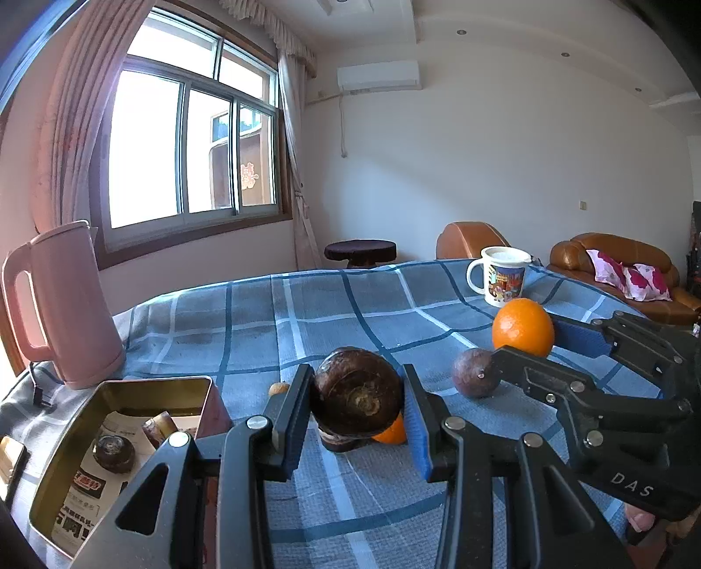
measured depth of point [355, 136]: 2259mm
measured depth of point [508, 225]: 2197mm
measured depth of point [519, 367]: 105mm
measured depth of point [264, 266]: 2018mm
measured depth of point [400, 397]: 102mm
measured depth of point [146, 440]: 171mm
